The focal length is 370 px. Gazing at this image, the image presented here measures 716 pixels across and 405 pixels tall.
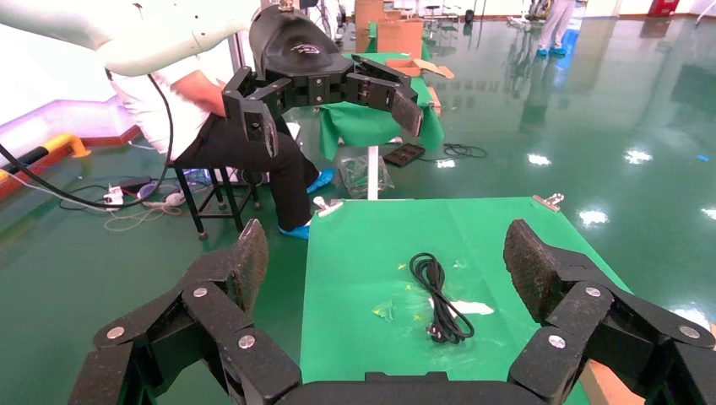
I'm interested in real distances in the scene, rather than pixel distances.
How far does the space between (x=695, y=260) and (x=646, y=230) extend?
267mm

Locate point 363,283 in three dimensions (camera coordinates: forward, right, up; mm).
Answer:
(697, 6, -146)

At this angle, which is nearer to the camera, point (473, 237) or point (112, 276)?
point (473, 237)

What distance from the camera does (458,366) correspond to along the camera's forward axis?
55.5 centimetres

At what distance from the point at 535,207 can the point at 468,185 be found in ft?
5.640

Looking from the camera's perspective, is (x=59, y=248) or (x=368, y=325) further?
(x=59, y=248)

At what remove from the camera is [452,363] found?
22.07 inches

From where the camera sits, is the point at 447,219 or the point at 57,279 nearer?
the point at 447,219

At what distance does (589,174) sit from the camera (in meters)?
2.647

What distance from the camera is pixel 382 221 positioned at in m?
0.854

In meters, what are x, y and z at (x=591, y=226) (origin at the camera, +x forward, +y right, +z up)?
(2.156, 1.362, -0.118)

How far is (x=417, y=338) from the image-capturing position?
1.957 feet

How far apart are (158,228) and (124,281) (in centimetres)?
42.7

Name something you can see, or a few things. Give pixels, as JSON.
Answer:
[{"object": "power cord", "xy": [439, 296]}]

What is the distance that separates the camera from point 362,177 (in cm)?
252.5

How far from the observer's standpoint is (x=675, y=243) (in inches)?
78.88

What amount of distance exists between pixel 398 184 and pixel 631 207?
1471mm

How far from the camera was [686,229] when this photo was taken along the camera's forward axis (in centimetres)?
208.9
